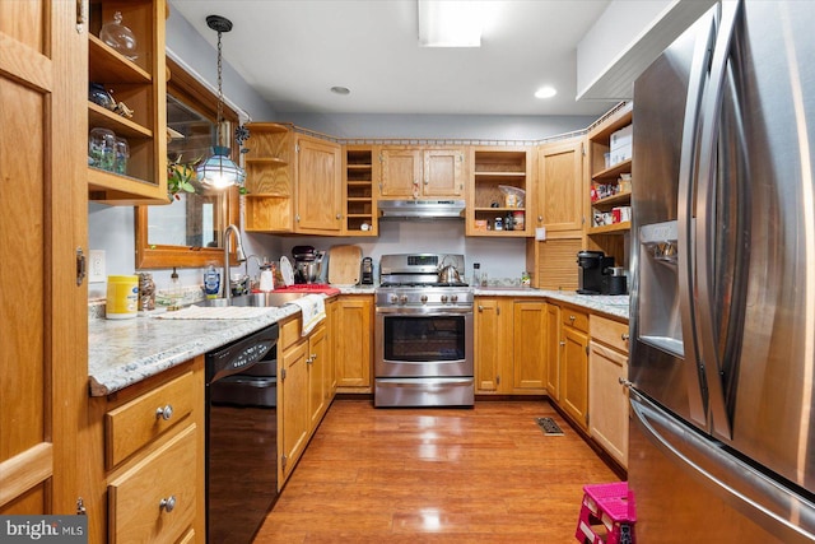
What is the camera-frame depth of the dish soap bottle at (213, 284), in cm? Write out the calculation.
Edges: (211, 265), (211, 298)
Actual size across the view ≈ 18.9 cm
Size in pixels = 298 - 265 = 33 px
Focal length ≈ 370 px
Distance from the camera = focal length · actual size / size in pixels = 370 · 18.9 / 33 = 211.9 cm
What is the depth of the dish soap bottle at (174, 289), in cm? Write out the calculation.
Edges: (175, 268), (173, 310)
Actual size across the view ≈ 22.7 cm
Size in pixels = √((175 - 173)² + (310 - 268)²) = 42 px
Distance from the camera = focal length · actual size / size in pixels = 370 · 22.7 / 42 = 200.0 cm
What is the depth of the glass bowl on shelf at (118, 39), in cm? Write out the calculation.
Edges: (102, 24), (137, 58)
Actual size across the view ≈ 16.7 cm
Size in pixels = √((137 - 102)² + (58 - 24)²) = 49 px
Distance from the camera = focal length · actual size / size in pixels = 370 · 16.7 / 49 = 126.1 cm
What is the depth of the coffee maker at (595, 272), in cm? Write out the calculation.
Edges: (595, 250), (595, 294)
Actual size across the view ≈ 31.1 cm
Size in pixels = 294 - 250 = 44 px
Distance from the camera = focal length · actual size / size in pixels = 370 · 31.1 / 44 = 261.5 cm
